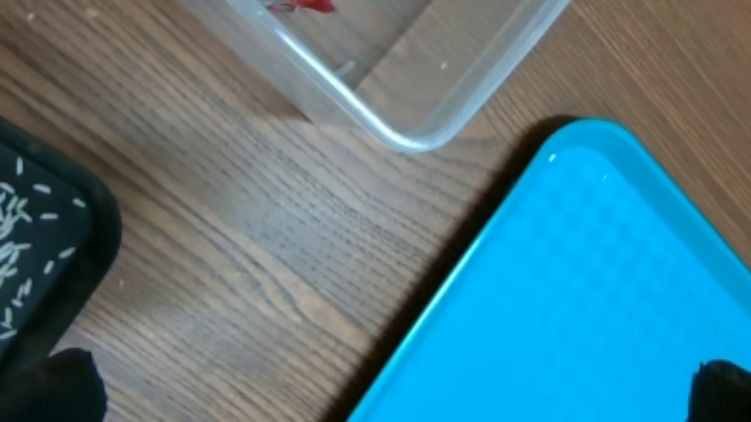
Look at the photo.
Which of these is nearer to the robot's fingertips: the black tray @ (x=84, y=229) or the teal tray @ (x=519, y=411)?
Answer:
the black tray
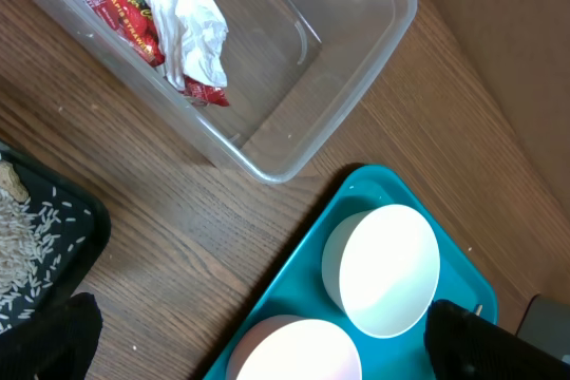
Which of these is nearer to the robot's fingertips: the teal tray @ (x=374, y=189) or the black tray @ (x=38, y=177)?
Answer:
the black tray
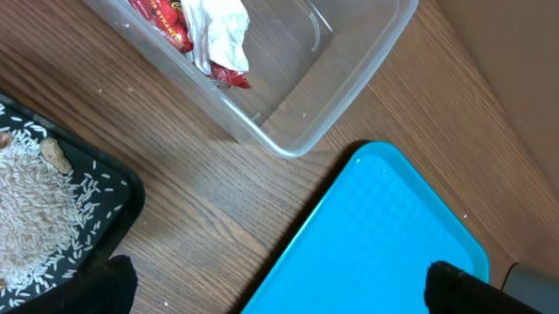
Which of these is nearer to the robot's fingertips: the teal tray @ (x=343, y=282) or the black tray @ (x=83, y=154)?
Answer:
the black tray
